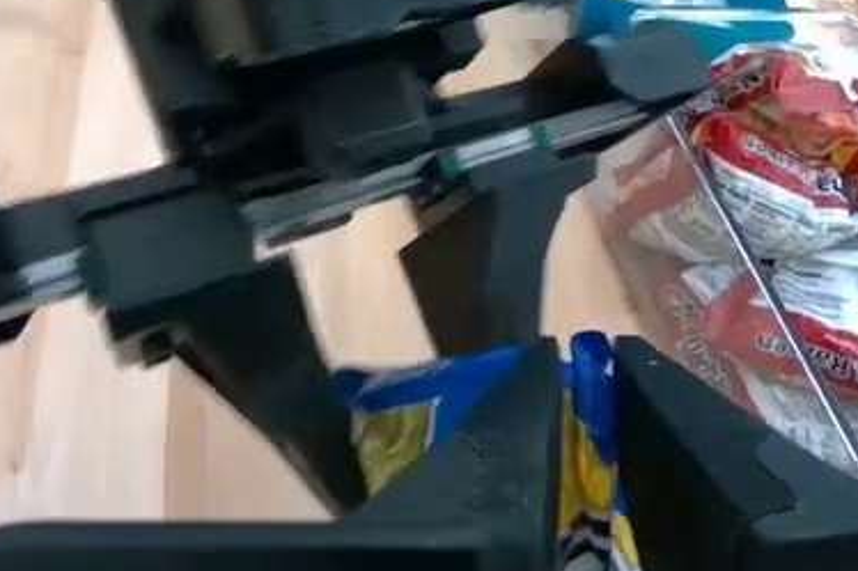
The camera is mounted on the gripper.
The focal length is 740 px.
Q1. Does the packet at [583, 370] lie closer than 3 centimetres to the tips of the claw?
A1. yes

